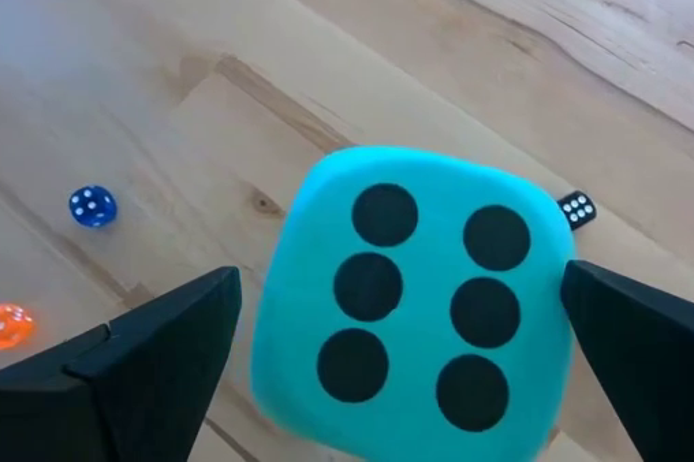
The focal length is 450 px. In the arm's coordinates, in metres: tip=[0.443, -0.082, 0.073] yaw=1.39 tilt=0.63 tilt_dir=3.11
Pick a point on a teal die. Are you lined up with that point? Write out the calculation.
Teal die: pixel (413, 317)
Spot straight below the gripper: (413, 289)
Offset right in the image ~ 0.000 m
Offset up in the image ~ -0.006 m
Image right, in the arm's axes = (cos(yaw), sin(yaw)) = (cos(1.39), sin(1.39)) = (0.180, 0.984)
Image up, in the arm's axes = (-sin(yaw), cos(yaw)) = (-0.984, 0.180)
Move = offset right * image right + offset up * image up = 0.000 * (0.180, 0.984) + (-0.006) * (-0.984, 0.180) = (0.006, -0.001) m
Target = tip + move = (0.443, -0.082) + (0.006, -0.001) = (0.449, -0.083) m
Distance to move = sqrt(0.006**2 + (-0.001)**2) = 0.006 m
Lined up (within 0.02 m)? 0.006 < 0.02, so yes
